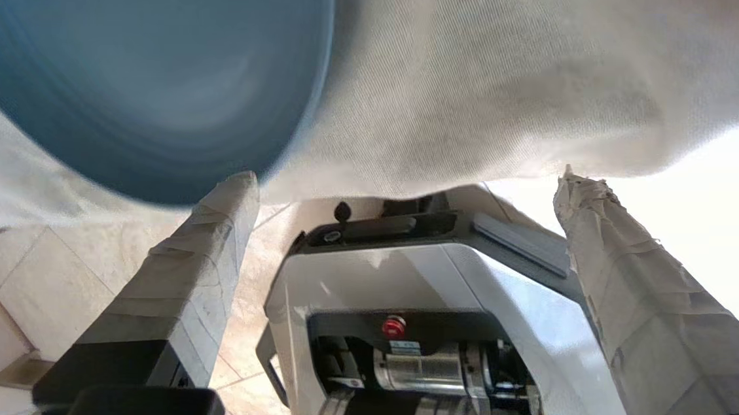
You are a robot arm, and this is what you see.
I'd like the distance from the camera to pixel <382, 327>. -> 544 millimetres.
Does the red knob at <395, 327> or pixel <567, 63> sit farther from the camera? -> The red knob at <395, 327>.
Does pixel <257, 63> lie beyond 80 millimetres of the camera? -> Yes.
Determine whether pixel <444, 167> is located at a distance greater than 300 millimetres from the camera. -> No.
